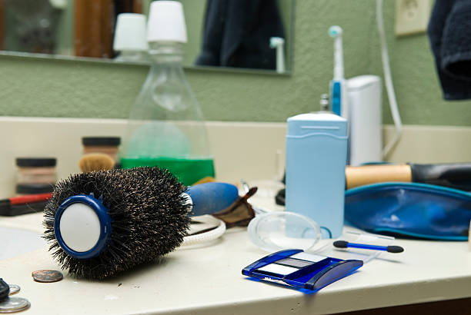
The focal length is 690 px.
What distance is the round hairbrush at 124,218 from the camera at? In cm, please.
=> 52.0 centimeters.
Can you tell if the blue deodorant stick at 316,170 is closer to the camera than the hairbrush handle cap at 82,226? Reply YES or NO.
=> NO
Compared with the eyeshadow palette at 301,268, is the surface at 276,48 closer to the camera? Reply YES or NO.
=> NO
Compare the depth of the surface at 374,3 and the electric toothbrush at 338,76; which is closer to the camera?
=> Closer: the electric toothbrush at 338,76
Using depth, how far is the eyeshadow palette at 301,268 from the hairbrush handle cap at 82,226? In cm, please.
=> Estimated: 17.2 centimeters.
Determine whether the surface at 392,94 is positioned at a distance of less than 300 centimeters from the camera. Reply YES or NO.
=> YES
